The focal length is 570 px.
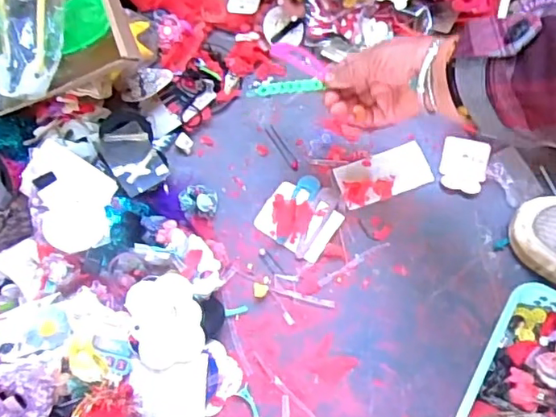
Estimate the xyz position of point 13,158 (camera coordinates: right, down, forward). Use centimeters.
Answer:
(-27.7, -5.2, 59.4)

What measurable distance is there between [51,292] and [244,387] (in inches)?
8.07

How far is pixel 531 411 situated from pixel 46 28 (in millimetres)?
603

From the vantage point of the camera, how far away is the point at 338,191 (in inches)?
24.51

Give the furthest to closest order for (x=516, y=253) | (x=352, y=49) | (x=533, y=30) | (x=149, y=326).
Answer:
(x=352, y=49)
(x=516, y=253)
(x=149, y=326)
(x=533, y=30)

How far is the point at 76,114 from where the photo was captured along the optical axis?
615mm

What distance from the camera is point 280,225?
0.604 m

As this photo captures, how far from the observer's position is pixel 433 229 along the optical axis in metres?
0.615

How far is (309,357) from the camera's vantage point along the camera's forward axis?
1.862 ft

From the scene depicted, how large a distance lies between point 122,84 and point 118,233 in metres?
0.185

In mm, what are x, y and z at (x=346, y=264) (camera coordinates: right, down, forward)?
(73, 59, 600)

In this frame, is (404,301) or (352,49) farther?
(352,49)

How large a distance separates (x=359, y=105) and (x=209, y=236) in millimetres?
208

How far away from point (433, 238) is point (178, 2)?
1.335ft

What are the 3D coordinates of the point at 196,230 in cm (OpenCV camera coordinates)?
(-8.7, 2.4, 60.3)

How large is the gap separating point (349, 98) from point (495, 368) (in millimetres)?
299

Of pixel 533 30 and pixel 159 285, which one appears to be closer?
pixel 533 30

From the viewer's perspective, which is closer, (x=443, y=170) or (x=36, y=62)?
(x=36, y=62)

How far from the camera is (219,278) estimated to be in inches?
22.99

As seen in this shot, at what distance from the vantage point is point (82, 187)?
601 millimetres

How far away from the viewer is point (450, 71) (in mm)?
452

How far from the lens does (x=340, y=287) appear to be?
1.944 ft

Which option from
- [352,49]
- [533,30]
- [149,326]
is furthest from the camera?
[352,49]
